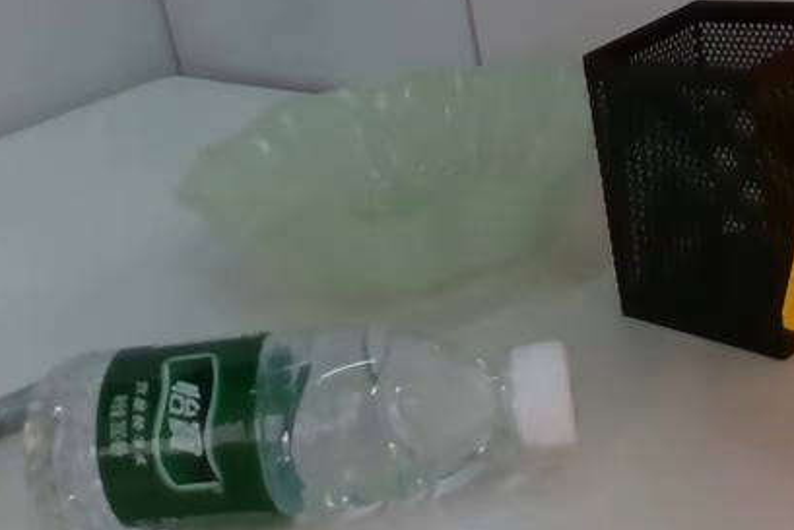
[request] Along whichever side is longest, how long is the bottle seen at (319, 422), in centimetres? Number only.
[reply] 17.5
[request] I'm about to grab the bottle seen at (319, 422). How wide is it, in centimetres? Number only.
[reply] 5.8
